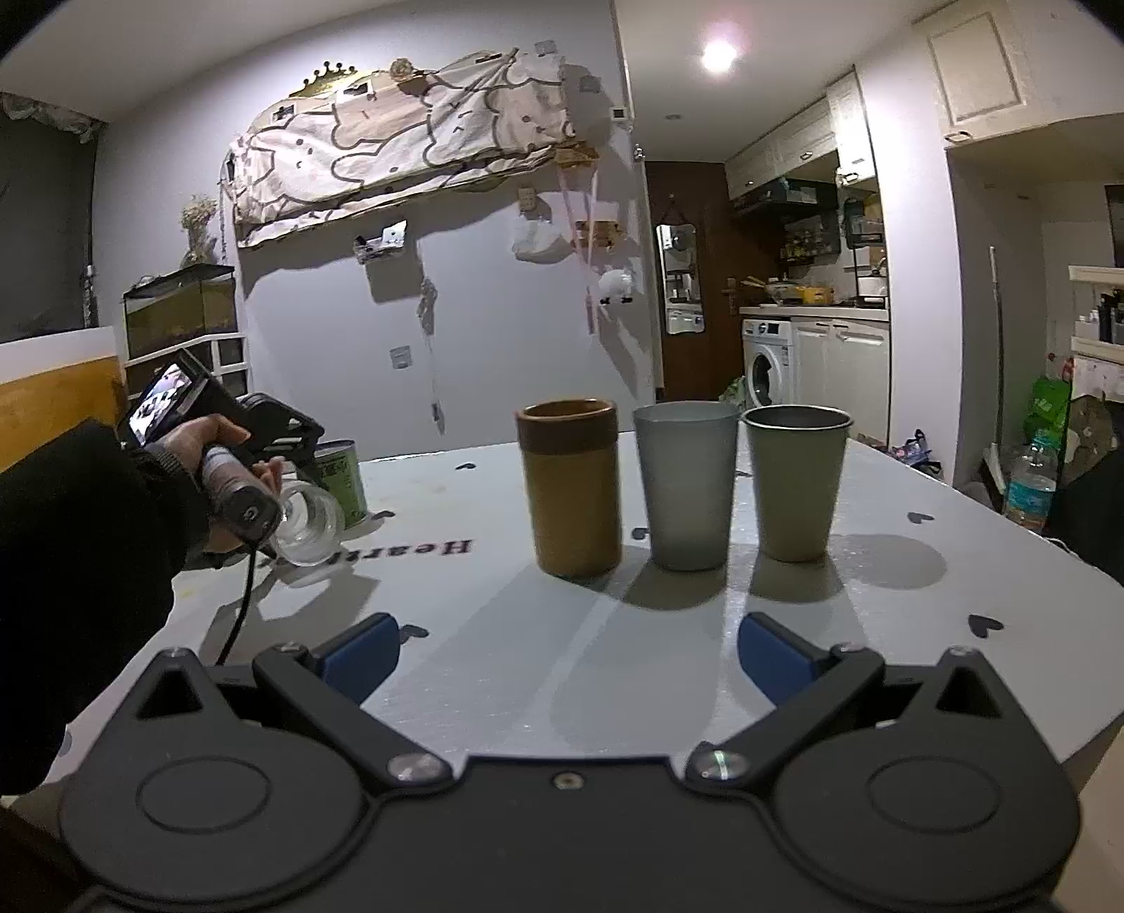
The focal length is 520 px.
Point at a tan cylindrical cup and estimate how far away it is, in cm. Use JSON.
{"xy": [567, 439], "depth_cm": 33.2}
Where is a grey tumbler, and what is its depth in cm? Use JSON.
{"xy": [685, 442], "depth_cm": 32.3}
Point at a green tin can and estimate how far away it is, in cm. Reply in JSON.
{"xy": [337, 461], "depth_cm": 47.9}
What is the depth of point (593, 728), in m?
0.223
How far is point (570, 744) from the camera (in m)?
0.216
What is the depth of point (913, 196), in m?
1.290
